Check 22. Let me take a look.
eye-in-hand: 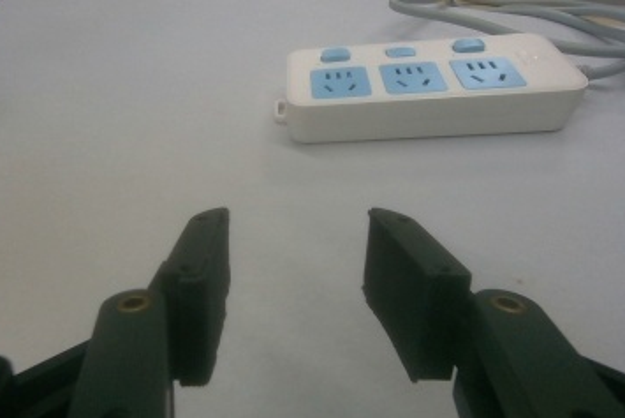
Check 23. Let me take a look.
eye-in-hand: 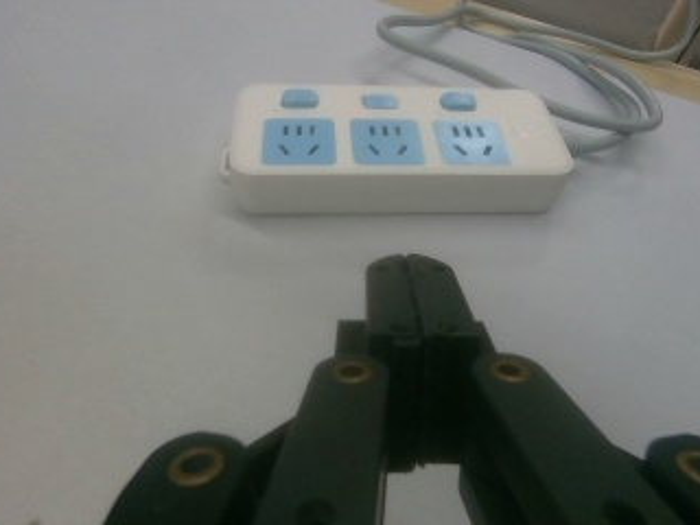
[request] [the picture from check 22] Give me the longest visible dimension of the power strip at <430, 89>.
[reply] 16.3 cm
